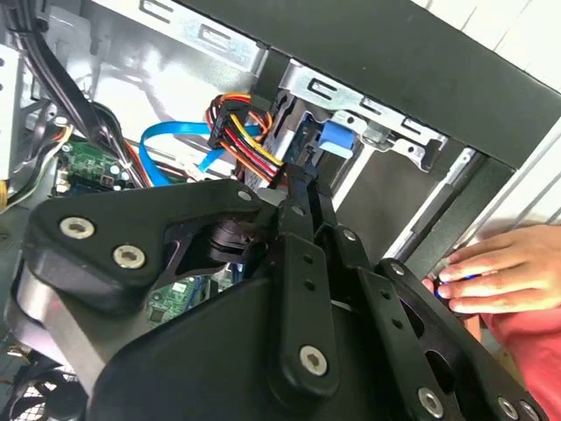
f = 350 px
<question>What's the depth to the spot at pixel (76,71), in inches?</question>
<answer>9.1 in</answer>
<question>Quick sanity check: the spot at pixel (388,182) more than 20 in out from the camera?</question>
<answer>no</answer>
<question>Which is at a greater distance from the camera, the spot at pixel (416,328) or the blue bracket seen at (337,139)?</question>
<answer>the blue bracket seen at (337,139)</answer>
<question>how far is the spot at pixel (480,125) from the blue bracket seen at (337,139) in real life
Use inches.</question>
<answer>2.5 in</answer>
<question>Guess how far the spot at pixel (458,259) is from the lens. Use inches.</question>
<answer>16.1 in</answer>
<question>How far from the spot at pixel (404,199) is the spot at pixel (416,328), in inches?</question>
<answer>5.1 in</answer>
